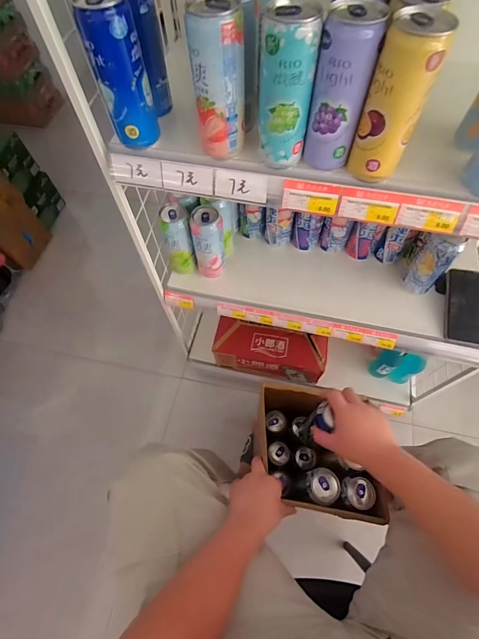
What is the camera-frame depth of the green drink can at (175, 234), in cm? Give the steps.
Edge pixels: (170, 202), (182, 274)
Real size across the line of sight ≈ 15.8 cm
Apparent size = √((182 − 170)² + (274 − 202)²) = 73 px
Focal length ≈ 320 px
Distance = focal length × real size ÷ apparent size = 320 × 15.8 ÷ 73 = 69.3 cm
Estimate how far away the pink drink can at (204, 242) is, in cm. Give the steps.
Edge pixels: (204, 206), (210, 278)
Real size across the line of sight ≈ 15.4 cm
Apparent size = √((210 − 204)² + (278 − 206)²) = 72 px
Distance = focal length × real size ÷ apparent size = 320 × 15.4 ÷ 72 = 68.4 cm
